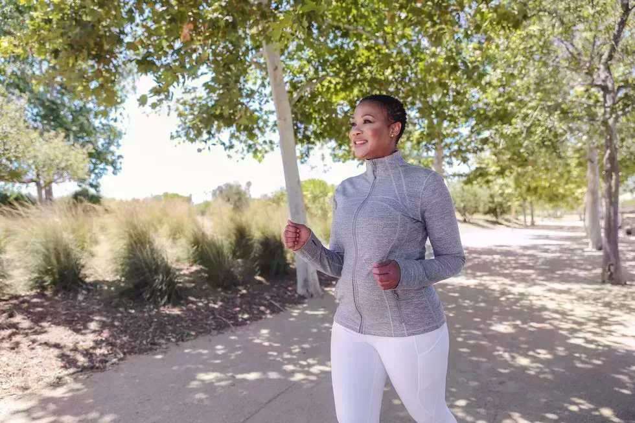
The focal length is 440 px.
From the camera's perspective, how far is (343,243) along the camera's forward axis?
212 cm

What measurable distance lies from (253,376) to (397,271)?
131 inches

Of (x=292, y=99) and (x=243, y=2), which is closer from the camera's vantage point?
(x=243, y=2)

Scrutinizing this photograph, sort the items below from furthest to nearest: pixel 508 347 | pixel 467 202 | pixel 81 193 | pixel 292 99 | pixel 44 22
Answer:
pixel 467 202 → pixel 81 193 → pixel 292 99 → pixel 44 22 → pixel 508 347

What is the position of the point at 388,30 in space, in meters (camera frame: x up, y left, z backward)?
(4.14, -1.62, -10.09)

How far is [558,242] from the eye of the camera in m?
20.0

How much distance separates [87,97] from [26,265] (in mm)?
2903

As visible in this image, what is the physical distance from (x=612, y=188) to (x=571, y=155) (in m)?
11.5

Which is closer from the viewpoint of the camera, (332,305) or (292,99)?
(332,305)

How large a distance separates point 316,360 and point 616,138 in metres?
8.09

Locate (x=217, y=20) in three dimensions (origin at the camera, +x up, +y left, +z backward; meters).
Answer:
(2.64, 1.38, -6.11)

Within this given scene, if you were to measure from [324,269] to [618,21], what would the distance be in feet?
29.4

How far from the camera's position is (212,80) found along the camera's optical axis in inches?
262

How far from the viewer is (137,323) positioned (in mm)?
6137

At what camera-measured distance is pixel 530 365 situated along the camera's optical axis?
15.4 feet

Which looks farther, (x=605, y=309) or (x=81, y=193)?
(x=81, y=193)

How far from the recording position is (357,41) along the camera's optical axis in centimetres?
1068

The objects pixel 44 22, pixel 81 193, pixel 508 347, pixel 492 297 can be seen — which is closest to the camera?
pixel 508 347

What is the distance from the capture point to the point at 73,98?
275 inches

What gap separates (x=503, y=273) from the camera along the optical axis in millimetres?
11336

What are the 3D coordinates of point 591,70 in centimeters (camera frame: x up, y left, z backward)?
(303, -591, -953)

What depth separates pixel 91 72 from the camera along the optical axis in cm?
663

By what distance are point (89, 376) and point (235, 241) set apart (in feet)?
17.4
